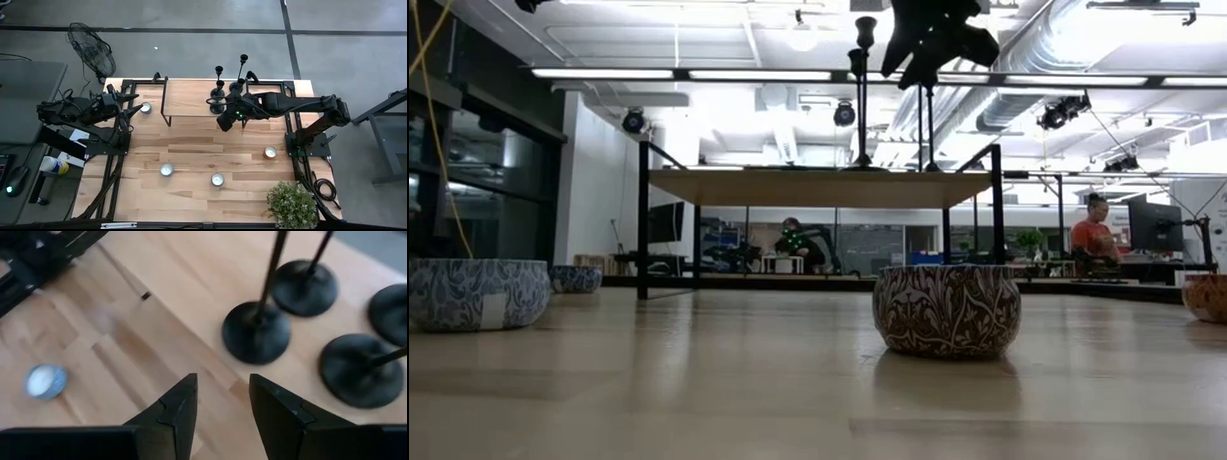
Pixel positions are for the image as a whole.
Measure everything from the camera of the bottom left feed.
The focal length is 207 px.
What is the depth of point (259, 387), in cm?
8.8
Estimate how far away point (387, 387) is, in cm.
17.1
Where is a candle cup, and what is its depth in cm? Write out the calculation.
Pixel: (44, 380)
Edge pixels: (43, 399), (49, 363)
Size in the image = sqrt((49 - 43)^2 + (399 - 363)^2) = 36 px
Actual size: about 6.1 cm
Depth = focal length * actual size / size in the image = 207 * 6.1 / 36 = 35.1 cm
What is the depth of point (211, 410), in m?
0.34
